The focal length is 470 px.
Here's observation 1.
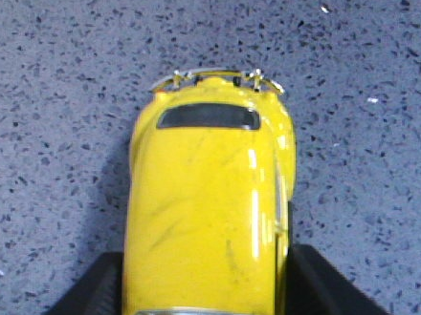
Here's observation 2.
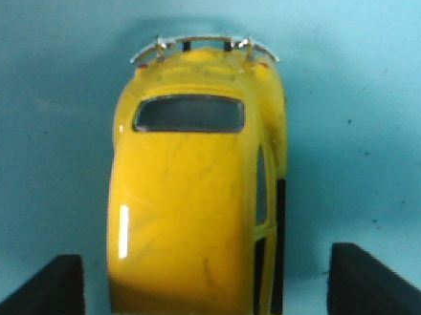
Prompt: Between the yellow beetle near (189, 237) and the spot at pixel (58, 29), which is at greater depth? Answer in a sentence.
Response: Of the two, the yellow beetle near (189, 237) and the spot at pixel (58, 29), the farther is the spot at pixel (58, 29).

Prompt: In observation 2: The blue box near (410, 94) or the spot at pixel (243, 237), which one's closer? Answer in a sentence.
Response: Between the blue box near (410, 94) and the spot at pixel (243, 237), the nearer to the camera turns out to be the spot at pixel (243, 237).

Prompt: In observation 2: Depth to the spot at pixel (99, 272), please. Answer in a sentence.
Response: The estimated depth of the spot at pixel (99, 272) from the camera is 15.9 centimeters.

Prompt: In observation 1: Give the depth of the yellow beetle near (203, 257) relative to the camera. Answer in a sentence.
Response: The distance from the camera to the yellow beetle near (203, 257) is 9.9 centimeters.

